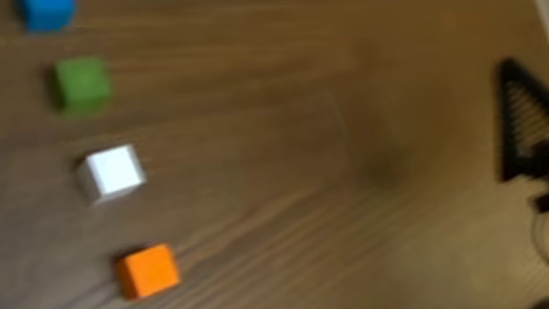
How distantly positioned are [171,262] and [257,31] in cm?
22.7

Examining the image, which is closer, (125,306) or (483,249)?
(125,306)

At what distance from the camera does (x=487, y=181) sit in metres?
0.591

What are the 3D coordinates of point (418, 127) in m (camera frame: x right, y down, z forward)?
(0.148, -0.028, 0.554)

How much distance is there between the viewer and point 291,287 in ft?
1.352

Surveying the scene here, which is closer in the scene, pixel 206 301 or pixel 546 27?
pixel 206 301

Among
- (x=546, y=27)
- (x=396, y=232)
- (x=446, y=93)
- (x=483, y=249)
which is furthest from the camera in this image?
(x=546, y=27)

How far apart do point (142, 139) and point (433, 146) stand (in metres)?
0.307

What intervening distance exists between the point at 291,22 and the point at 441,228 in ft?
0.800

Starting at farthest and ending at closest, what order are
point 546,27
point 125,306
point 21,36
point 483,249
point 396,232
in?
point 546,27 > point 483,249 > point 396,232 > point 21,36 > point 125,306

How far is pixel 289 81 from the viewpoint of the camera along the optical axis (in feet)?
1.580

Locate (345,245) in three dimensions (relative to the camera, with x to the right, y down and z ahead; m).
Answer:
(0.060, 0.076, 0.453)

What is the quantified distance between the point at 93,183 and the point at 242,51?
18.0 cm

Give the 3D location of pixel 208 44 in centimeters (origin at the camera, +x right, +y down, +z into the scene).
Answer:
(-5.2, -8.8, 44.9)

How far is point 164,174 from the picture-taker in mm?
388

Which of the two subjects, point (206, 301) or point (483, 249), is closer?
point (206, 301)

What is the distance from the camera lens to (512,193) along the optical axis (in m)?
0.611

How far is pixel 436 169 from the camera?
1.802 ft

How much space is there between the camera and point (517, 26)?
0.747m

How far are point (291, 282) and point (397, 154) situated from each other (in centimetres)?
18.3

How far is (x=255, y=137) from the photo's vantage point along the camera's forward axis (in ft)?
1.448

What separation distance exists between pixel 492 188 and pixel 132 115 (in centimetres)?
40.2

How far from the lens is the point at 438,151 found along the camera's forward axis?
561mm
